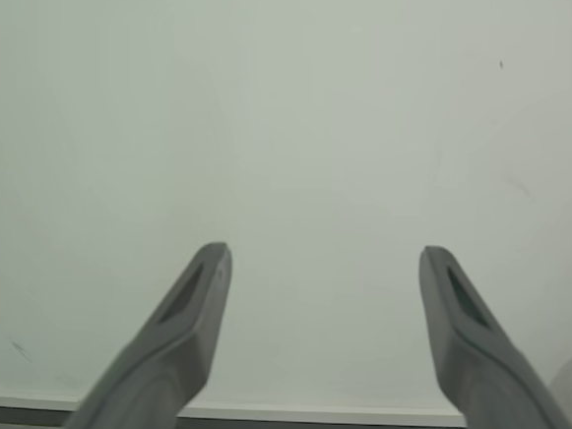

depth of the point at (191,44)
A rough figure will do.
It's about 69 centimetres away.
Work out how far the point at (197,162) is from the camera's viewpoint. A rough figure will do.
I'd say 74 centimetres.
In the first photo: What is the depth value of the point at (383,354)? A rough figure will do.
Roughly 75 centimetres.
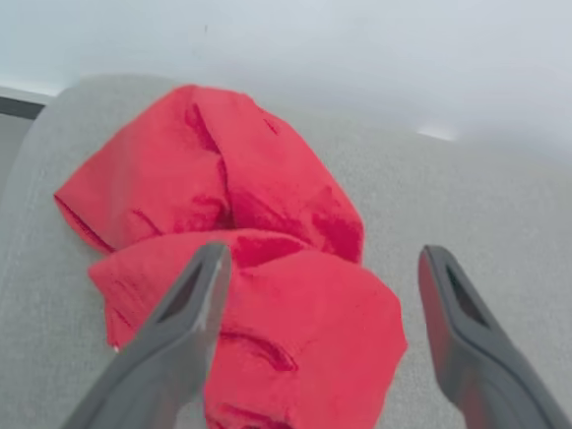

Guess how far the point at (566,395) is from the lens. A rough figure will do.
About 38 centimetres from the camera.
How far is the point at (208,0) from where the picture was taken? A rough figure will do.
63 centimetres or so.
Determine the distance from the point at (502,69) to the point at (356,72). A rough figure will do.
It's about 21 centimetres.
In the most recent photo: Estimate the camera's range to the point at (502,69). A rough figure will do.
I'd estimate 66 centimetres.
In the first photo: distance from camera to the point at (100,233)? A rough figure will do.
I'd estimate 82 centimetres.
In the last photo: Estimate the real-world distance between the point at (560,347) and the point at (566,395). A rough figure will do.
roughly 4 centimetres
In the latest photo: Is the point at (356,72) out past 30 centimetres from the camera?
yes
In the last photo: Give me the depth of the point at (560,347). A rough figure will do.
Depth: 40 centimetres.
